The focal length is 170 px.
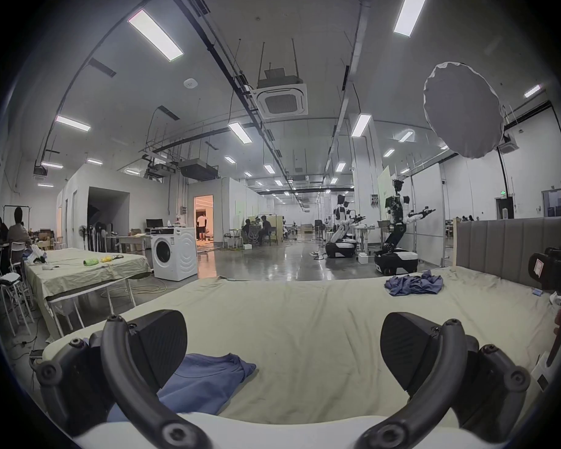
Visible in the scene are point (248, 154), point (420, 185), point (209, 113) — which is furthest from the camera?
point (248, 154)

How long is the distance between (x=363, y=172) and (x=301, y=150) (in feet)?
11.571

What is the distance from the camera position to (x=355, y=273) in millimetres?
2721

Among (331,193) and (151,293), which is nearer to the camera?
(151,293)

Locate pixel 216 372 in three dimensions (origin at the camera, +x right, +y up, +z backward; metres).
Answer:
(-0.148, -0.335, -0.282)

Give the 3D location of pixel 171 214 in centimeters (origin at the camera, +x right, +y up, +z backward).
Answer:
(-504.7, 48.4, -701.0)

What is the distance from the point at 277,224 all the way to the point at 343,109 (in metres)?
5.371

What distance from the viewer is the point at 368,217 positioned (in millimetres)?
5788

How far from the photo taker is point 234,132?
14.086 feet

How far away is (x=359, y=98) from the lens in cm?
471.9

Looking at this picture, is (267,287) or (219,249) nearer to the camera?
(267,287)

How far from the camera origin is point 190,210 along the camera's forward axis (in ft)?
24.673

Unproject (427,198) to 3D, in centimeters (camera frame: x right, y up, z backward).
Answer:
(270.6, 50.7, -242.7)

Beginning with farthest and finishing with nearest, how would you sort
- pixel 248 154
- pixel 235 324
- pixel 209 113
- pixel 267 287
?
pixel 248 154 > pixel 209 113 > pixel 267 287 > pixel 235 324

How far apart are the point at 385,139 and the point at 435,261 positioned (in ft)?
21.292

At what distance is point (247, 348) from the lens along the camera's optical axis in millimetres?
406

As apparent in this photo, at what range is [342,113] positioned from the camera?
447.4 centimetres

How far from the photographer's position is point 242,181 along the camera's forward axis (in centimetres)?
844.4

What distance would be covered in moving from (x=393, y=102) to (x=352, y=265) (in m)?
6.138

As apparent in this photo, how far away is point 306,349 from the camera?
39.6 cm

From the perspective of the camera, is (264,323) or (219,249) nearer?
(264,323)

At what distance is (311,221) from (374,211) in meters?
3.187

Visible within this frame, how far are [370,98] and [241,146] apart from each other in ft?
19.003
